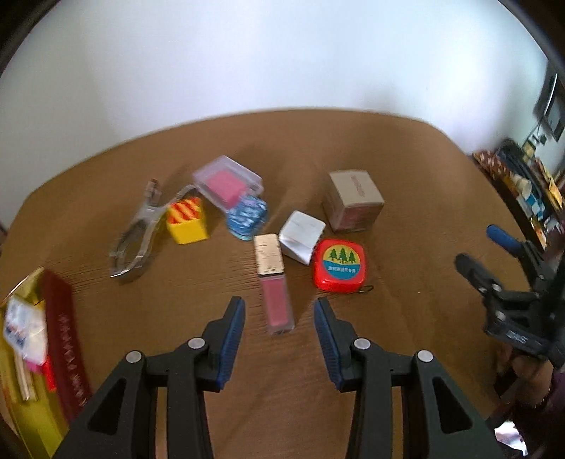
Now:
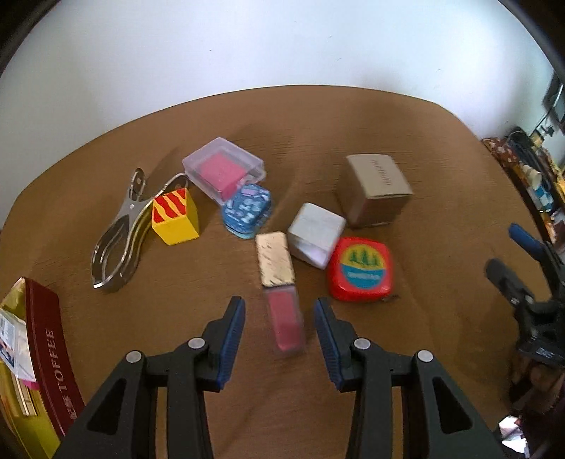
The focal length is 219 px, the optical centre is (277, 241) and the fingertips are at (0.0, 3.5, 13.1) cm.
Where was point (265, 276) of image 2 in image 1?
[260, 267]
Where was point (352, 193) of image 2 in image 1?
[333, 203]
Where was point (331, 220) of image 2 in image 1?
[315, 225]
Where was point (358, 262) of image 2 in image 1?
[337, 259]
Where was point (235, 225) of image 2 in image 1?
[237, 228]
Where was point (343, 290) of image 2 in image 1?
[325, 280]
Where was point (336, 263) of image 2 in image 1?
[318, 259]
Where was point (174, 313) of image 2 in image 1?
[183, 302]
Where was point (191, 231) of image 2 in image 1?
[200, 233]
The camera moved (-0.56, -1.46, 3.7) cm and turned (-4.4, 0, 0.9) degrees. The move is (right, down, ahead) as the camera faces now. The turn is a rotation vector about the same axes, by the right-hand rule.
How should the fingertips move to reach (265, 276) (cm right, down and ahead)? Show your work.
In image 1: (260, 267)
Lens distortion: small
Without the rotation = (260, 267) rotated by (4.4, 0, -0.9) degrees = (260, 250)
Disparity in y = 250 - 276 = -26 px
Pixels from centre = 250 - 241 = 9 px
Depth = (focal length * move down - pixels from centre * move ahead) / disparity = (219 * (-1.46) - 9 * 3.7) / (-26) = (-319.74 - 33.3) / (-26) = -353.04 / (-26) = 13.6 cm
Right of the camera = (x - centre x) * depth / focal length = (265 - 277) * 13.6 / 219 = -0.7 cm
Down from the camera = (y - centre y) * depth / focal length = (276 - 241) * 13.6 / 219 = 2.2 cm
From the fingertips = (right, down, depth) - fingertips = (-0.7, 2.2, 13.6) - (0.0, 3.5, 13.1) = (-0.7, -1.3, 0.5) cm
Between the fingers? maybe
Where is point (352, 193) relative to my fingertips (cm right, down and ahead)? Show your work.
In image 1: (333, 203)
Lens distortion: too large to triangulate
Depth: about 16.6 cm
Right of the camera: about 6.1 cm
Down from the camera: about -3.9 cm
From the fingertips = (right, down, depth) - fingertips = (6.1, -3.9, 16.6) - (0.0, 3.5, 13.1) = (6.1, -7.4, 3.5) cm
Between the fingers? no
